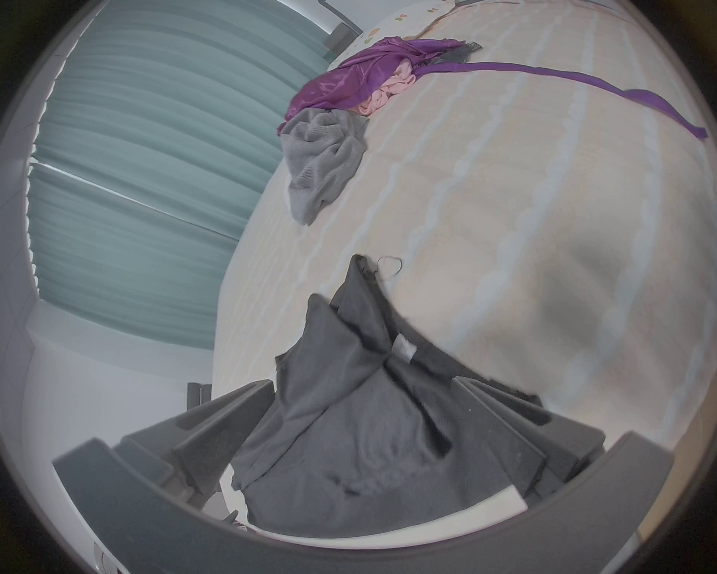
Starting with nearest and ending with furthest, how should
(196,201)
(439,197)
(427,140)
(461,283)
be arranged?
(461,283), (439,197), (427,140), (196,201)

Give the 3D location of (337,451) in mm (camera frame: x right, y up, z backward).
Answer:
(-21, -164, -157)

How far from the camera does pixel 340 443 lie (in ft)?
0.518

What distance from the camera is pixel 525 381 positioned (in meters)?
0.084

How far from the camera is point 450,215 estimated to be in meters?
0.146

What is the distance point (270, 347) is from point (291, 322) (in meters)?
0.088

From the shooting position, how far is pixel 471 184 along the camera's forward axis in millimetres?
137

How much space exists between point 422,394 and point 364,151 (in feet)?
1.094

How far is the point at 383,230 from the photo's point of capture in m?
0.198

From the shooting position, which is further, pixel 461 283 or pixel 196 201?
pixel 196 201

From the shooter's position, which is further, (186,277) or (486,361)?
(186,277)

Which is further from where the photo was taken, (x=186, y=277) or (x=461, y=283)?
(x=186, y=277)

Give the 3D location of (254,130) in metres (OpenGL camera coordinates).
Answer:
(-0.714, 1.074, -0.997)

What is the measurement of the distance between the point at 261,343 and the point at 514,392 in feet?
1.336

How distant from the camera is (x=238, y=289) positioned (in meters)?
0.692

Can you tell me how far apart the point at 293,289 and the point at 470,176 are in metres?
0.286

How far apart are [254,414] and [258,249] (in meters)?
0.619

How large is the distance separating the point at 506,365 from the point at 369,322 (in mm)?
111

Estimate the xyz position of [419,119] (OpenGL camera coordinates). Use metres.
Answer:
(0.083, 0.229, -0.205)

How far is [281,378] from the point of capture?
0.255m

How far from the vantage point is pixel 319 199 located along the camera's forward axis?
0.939 feet

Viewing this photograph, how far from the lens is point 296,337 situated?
0.268 m

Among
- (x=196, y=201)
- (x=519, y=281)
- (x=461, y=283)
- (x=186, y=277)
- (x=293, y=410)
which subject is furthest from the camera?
(x=186, y=277)
